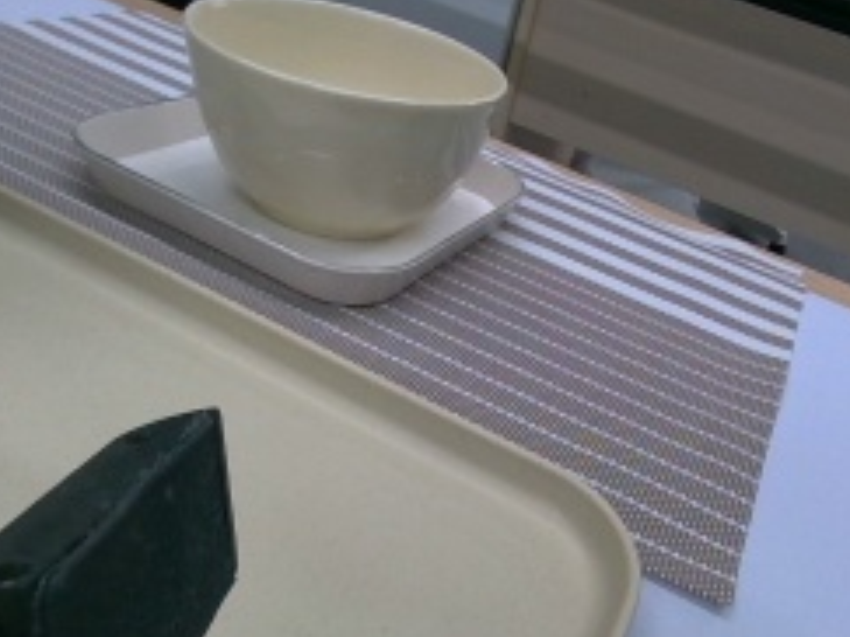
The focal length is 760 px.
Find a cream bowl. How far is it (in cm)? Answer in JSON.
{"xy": [348, 99], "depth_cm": 24.3}
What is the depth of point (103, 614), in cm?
6.5
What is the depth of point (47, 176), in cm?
29.0
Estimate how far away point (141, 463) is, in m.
0.075
